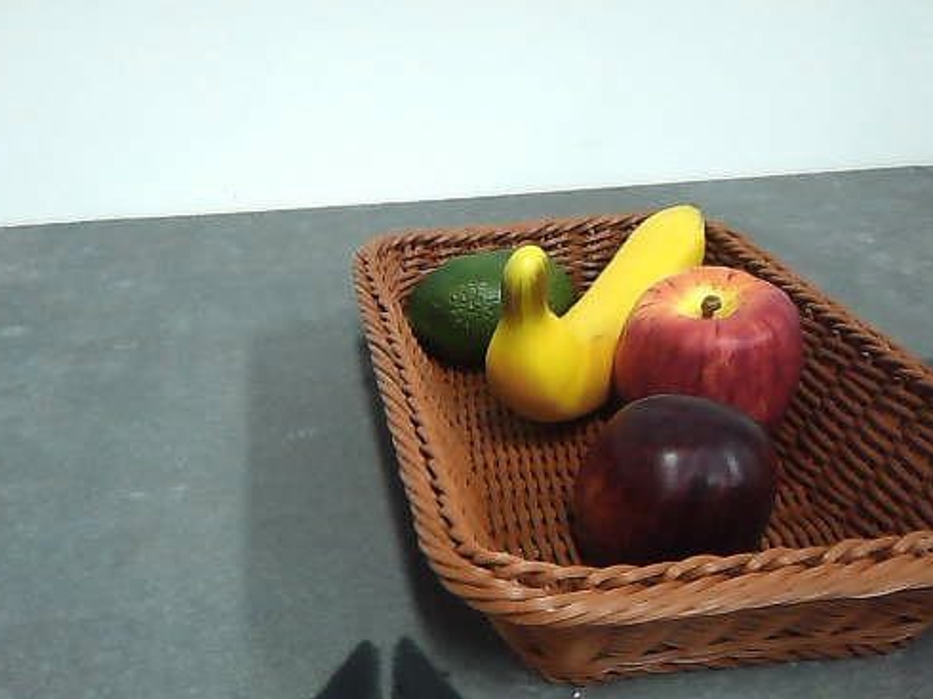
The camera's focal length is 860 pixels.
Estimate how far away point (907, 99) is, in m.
0.725
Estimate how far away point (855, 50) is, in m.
0.697
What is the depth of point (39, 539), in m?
0.346
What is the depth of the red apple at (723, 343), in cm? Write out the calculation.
True size: about 6.6 cm
Edges: (627, 324), (802, 360)
Size in pixels = sqrt((802 - 627)^2 + (360 - 324)^2) = 179 px
Distance = focal length * true size / size in pixels = 860 * 6.6 / 179 = 31.7 cm
